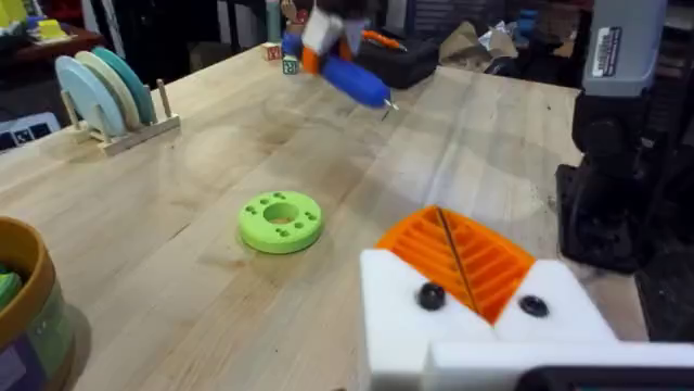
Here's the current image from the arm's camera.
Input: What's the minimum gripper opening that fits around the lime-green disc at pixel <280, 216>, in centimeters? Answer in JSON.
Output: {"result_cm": 8.5}
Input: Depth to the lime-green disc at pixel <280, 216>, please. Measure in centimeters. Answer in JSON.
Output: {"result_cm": 43.6}
